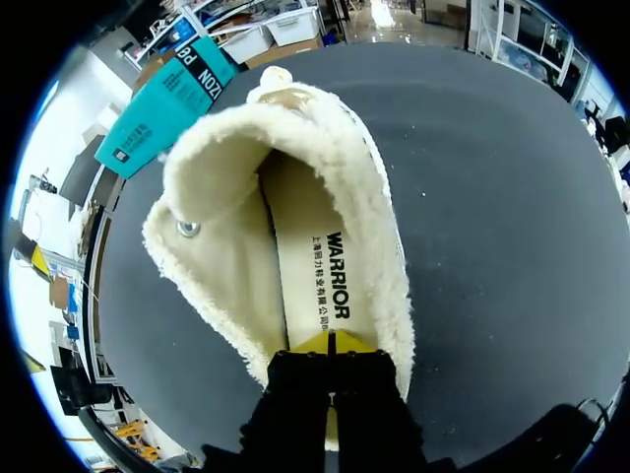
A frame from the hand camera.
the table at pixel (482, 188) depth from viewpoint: 13.0 centimeters
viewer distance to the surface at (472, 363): 10.2 centimeters
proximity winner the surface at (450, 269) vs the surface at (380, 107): The surface at (450, 269)
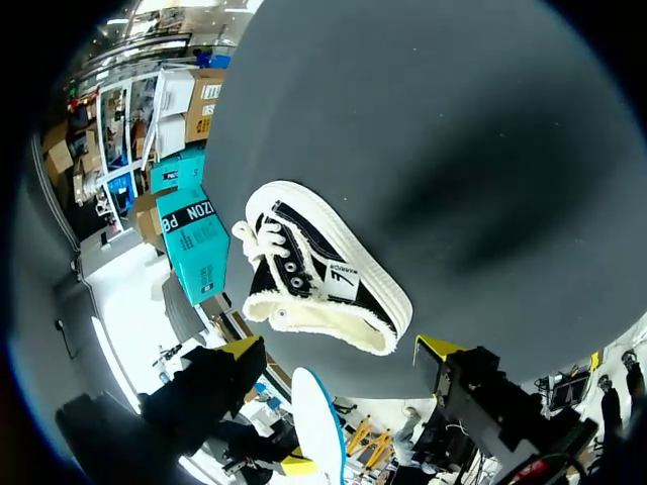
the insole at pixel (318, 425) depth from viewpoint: 16.5 centimeters
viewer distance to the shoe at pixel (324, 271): 21.0 centimeters
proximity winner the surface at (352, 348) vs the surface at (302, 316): The surface at (302, 316)
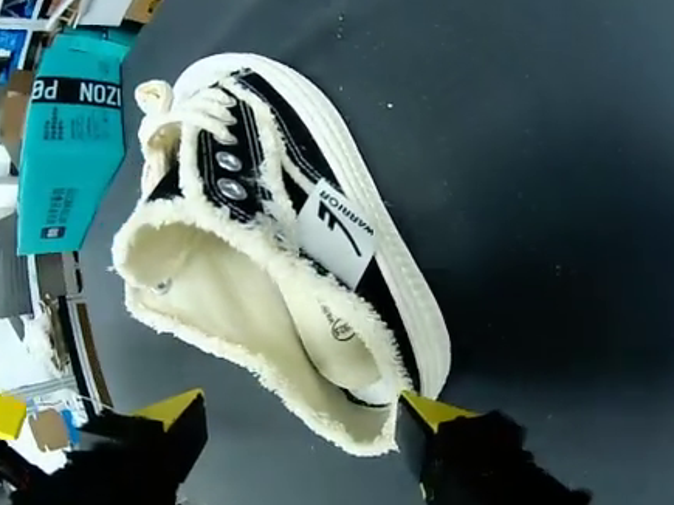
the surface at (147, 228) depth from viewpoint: 9.7 centimeters
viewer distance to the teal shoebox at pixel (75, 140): 29.5 centimeters
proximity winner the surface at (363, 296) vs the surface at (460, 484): The surface at (460, 484)
